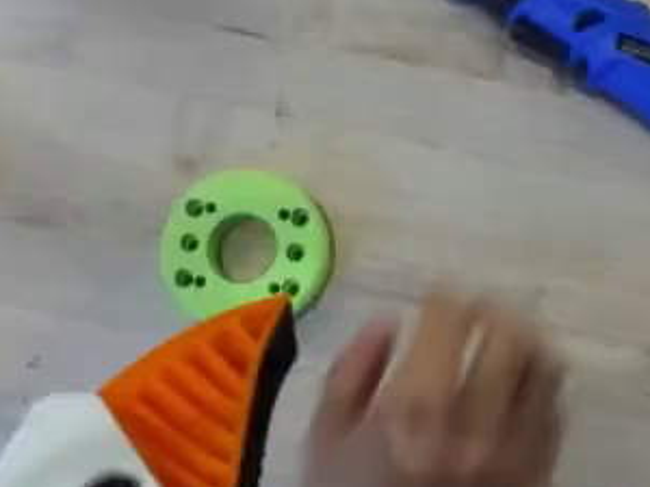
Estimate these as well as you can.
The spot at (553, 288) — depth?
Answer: 45 cm
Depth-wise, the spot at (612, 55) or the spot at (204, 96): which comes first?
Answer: the spot at (612, 55)
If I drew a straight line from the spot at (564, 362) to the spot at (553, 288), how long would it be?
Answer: 4 cm
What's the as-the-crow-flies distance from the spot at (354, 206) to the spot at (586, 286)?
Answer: 14 cm
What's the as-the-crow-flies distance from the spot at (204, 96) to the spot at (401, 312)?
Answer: 17 cm
